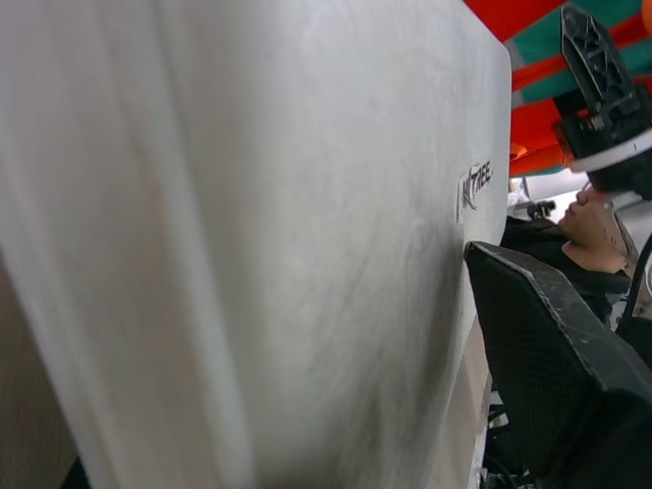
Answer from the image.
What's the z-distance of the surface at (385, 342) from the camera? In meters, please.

0.065 m.

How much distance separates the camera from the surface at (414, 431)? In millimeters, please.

78 mm.

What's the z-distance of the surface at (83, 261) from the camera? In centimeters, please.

4.1 cm.

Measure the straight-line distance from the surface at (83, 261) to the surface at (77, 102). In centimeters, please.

1.6 cm.

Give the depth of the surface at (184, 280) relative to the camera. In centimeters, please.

4.1 cm.

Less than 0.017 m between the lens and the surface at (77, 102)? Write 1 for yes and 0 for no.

0

